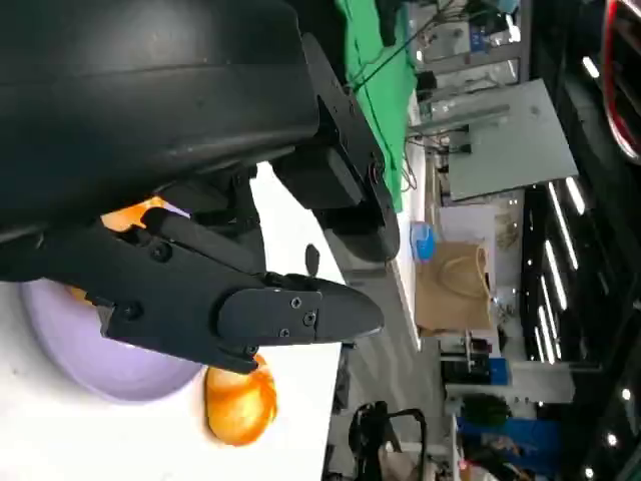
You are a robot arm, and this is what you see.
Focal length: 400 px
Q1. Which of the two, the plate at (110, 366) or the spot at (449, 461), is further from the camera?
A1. spot at (449, 461)

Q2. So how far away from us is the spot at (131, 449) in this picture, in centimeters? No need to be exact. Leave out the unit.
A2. 30

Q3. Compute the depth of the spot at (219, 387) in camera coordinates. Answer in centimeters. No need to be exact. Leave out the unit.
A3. 37

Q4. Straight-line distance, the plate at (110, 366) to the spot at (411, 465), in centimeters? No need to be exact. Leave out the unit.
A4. 172

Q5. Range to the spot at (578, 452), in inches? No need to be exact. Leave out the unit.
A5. 184

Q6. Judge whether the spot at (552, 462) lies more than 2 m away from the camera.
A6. yes

